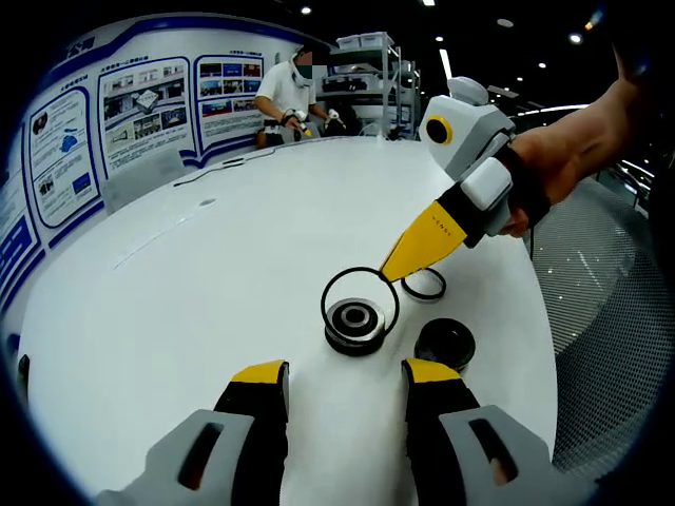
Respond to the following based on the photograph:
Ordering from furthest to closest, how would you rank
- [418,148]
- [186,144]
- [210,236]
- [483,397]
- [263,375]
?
[186,144] → [418,148] → [210,236] → [483,397] → [263,375]

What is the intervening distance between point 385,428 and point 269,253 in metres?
0.216

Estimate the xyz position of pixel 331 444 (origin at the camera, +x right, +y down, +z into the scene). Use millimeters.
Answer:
(-6, 106, 96)

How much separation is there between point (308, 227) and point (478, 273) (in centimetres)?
22.5

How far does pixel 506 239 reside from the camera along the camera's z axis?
0.905 ft

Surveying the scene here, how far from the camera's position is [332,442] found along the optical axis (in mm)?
97

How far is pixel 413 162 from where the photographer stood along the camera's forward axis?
2.293ft

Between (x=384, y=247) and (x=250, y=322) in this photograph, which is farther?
(x=384, y=247)

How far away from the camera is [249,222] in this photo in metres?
0.325

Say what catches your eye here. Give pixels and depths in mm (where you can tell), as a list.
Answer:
- metal wheel (354, 324): 146 mm
- white table (210, 295): 195 mm
- thin black rubber ring (359, 269)

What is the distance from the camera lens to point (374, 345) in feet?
0.477

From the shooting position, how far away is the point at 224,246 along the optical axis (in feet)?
0.888

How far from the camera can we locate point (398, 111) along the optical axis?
8.395 feet

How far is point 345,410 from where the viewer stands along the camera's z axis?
0.375ft

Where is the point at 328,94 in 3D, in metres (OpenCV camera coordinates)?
(-0.156, -1.901, 2.071)

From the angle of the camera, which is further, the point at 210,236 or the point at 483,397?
the point at 210,236

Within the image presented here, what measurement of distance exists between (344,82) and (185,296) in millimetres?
2731

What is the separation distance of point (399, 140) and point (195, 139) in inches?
74.34
